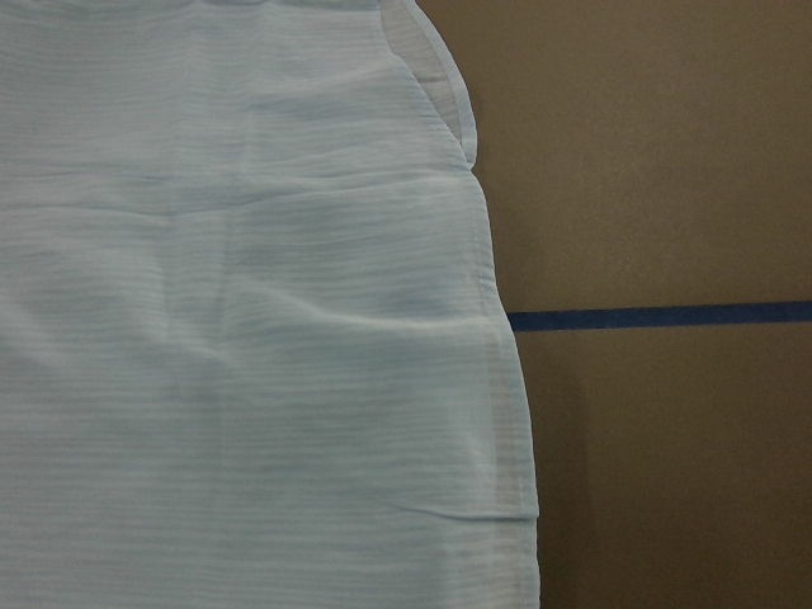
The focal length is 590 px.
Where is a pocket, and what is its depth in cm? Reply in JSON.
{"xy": [410, 34], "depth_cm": 36.8}
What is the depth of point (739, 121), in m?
0.310
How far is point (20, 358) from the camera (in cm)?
32.6
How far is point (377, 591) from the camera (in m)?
0.257
